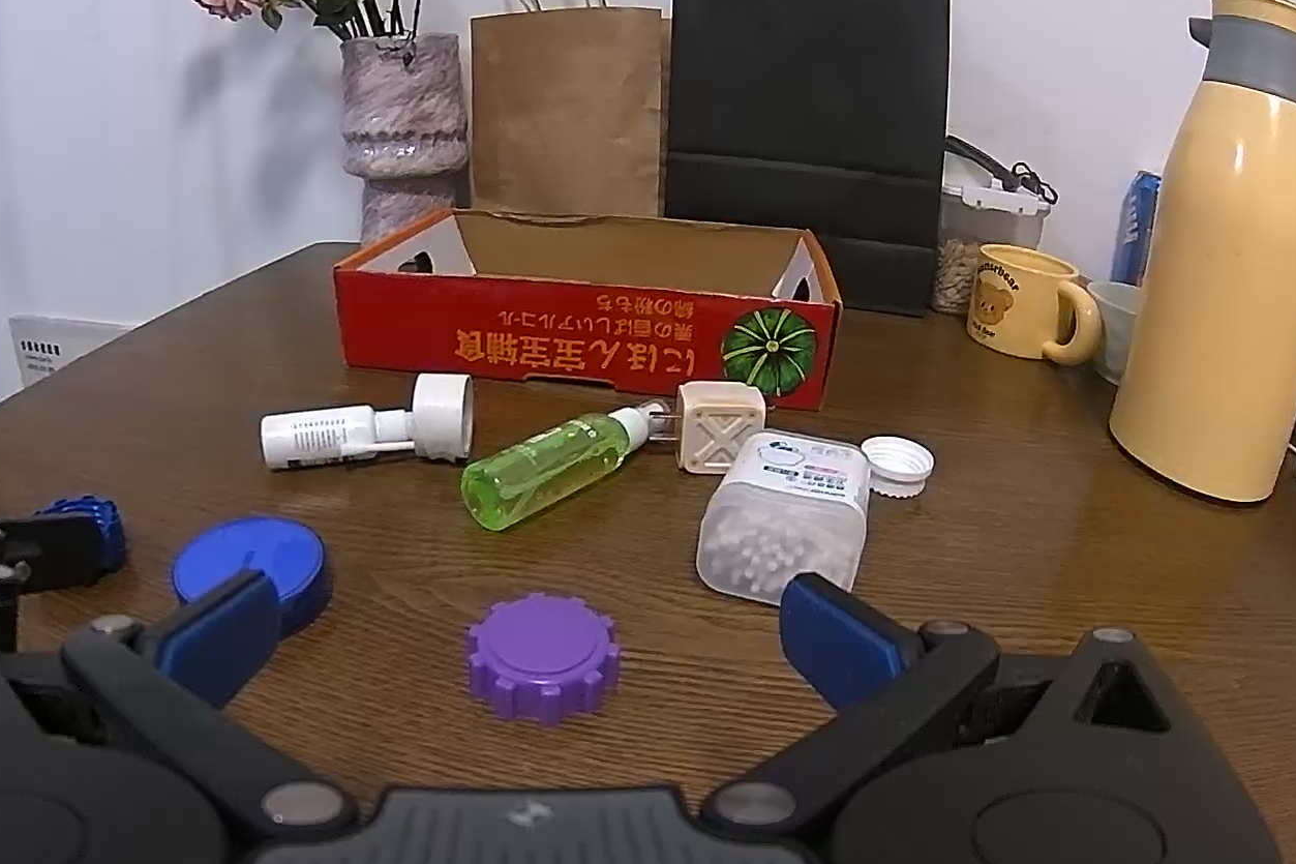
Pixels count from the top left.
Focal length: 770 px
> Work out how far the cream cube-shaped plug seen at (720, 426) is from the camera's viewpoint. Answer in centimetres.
roughly 38.5 cm
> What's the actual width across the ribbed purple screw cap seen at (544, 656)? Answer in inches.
roughly 2.1 in
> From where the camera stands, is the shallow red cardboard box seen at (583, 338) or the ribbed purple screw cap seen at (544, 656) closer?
the ribbed purple screw cap
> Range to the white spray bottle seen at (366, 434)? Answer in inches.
roughly 15.7 in
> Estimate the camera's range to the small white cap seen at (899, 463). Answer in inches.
roughly 14.5 in
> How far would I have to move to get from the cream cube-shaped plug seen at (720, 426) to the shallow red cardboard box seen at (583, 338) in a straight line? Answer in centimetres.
roughly 12.7 cm
